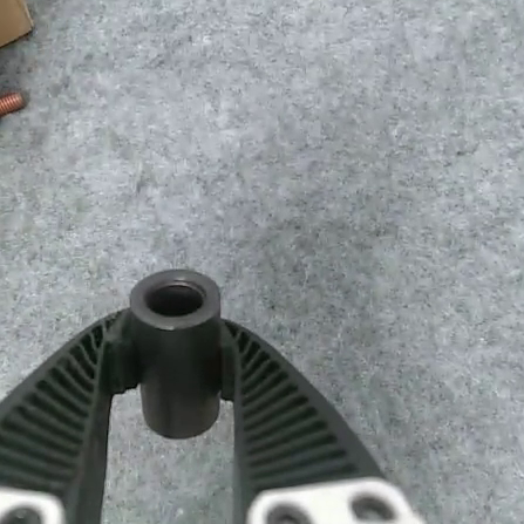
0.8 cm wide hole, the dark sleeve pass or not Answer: No.
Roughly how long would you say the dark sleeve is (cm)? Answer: 4.3 cm.
